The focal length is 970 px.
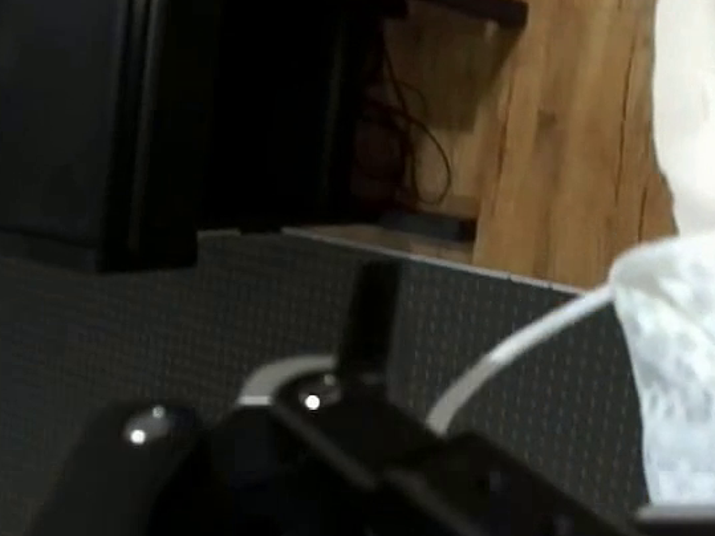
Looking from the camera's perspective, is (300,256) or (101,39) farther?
(300,256)

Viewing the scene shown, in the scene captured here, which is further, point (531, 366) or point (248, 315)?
point (248, 315)

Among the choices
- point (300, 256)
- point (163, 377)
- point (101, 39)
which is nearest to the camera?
point (101, 39)

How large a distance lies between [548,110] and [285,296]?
60.9 cm

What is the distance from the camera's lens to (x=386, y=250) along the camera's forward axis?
1.67m

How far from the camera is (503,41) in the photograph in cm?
151.8

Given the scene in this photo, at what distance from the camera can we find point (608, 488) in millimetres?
1443

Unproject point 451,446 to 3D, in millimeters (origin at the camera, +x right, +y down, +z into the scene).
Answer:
(10, 18, 99)

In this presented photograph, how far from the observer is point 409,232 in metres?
1.61

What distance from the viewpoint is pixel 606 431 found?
4.722 ft

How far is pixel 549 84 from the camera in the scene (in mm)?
1472

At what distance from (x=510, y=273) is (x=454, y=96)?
307mm

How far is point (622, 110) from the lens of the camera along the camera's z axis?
140.1 centimetres

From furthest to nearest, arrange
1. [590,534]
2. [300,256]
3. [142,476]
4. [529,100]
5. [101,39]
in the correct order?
[300,256], [529,100], [101,39], [142,476], [590,534]

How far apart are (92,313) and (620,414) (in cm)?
116.7

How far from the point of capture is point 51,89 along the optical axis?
1.03 m

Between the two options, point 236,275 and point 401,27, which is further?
point 236,275

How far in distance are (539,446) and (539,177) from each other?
41.9cm

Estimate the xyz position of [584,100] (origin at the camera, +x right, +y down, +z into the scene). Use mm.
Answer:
(344, -255, 1436)

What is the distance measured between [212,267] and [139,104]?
0.94m

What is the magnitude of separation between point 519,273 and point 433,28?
436 mm

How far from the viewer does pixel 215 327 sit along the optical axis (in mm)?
1911

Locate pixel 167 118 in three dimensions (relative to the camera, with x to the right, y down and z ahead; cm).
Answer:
(-18.9, -15.3, 101.7)
